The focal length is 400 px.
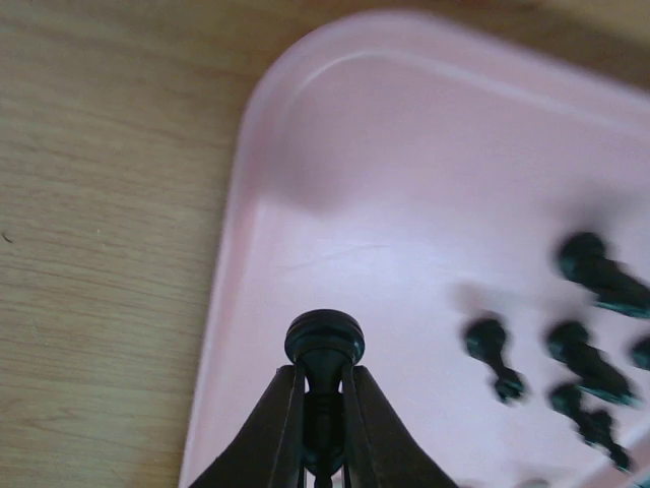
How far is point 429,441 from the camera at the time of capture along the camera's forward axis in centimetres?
19.3

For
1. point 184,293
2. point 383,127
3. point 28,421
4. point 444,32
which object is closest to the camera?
point 444,32

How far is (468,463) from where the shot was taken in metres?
0.206

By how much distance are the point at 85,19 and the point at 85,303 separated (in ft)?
0.302

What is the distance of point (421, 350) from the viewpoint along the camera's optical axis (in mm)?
156

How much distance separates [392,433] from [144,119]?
0.317 feet

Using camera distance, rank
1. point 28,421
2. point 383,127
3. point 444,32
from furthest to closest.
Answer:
1. point 28,421
2. point 383,127
3. point 444,32

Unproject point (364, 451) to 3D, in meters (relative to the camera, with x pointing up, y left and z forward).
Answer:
(-0.030, -0.006, 0.057)

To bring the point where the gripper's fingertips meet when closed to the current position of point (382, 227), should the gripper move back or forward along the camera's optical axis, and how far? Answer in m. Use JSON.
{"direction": "forward", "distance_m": 0.030}

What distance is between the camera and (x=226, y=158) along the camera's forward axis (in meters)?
0.113

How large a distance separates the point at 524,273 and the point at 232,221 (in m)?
0.100

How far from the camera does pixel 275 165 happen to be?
0.111 metres

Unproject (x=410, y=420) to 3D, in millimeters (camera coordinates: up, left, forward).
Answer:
(-80, -41, 183)

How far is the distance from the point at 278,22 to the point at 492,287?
4.25 inches

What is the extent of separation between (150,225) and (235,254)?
0.028 meters

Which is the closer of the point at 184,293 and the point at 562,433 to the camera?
the point at 184,293

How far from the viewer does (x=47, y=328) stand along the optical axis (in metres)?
0.146

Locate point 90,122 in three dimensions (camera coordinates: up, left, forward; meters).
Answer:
(0.033, 0.062, 0.106)

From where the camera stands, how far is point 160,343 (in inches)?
6.01

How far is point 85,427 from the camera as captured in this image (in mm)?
180

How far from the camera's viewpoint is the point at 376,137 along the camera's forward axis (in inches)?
4.28

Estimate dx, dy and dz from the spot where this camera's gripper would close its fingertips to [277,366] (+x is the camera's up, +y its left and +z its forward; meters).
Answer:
(-0.014, 0.018, 0.063)

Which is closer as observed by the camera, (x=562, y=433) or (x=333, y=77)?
(x=333, y=77)

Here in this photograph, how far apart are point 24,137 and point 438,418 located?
0.189 metres

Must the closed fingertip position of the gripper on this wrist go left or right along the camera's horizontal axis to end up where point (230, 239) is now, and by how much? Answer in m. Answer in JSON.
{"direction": "left", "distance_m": 0.027}

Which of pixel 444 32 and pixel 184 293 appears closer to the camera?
pixel 444 32

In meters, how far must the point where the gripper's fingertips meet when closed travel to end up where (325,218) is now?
0.051
